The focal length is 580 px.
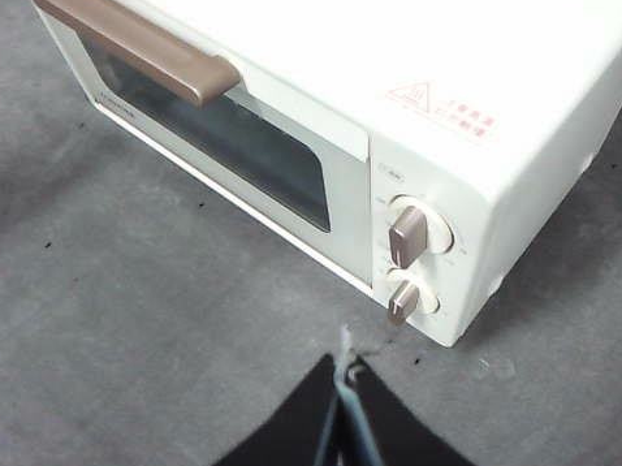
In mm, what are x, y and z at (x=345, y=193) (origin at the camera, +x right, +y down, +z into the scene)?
(19, -22, 318)

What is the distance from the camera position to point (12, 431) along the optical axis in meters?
0.41

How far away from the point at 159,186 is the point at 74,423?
19.9cm

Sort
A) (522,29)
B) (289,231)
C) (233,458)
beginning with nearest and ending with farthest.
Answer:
(233,458), (522,29), (289,231)

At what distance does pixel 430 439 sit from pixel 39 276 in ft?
1.45

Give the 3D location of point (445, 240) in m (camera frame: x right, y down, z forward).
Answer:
(0.064, 0.003, 0.275)

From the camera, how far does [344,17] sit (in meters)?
0.29

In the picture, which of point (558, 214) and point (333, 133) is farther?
point (558, 214)

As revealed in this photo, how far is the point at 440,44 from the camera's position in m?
0.27

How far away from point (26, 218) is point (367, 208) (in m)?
0.32

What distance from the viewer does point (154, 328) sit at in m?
0.44

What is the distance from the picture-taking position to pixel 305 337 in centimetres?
42.2

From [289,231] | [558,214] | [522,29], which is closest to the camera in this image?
[522,29]

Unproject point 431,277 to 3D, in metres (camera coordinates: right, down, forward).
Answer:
(0.065, 0.024, 0.315)

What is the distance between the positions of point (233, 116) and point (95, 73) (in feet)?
0.55

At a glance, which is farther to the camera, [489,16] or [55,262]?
[55,262]

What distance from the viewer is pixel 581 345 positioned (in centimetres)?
39.9

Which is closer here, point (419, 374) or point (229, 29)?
point (229, 29)

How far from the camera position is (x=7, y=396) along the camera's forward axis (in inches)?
16.47

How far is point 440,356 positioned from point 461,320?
0.08 meters

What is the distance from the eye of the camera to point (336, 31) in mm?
282

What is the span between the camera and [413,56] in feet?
0.89

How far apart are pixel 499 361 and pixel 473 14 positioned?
0.762 ft
